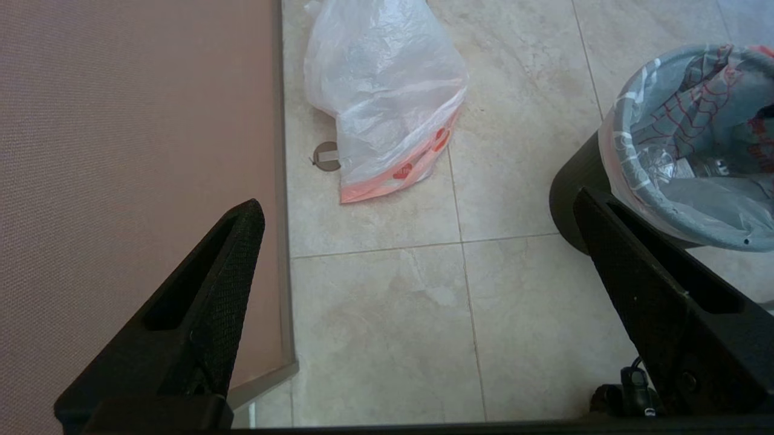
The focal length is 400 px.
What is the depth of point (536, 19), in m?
0.823
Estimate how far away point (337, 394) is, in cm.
61.3
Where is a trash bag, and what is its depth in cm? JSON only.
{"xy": [385, 74], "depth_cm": 62.0}
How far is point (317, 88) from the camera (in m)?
0.626
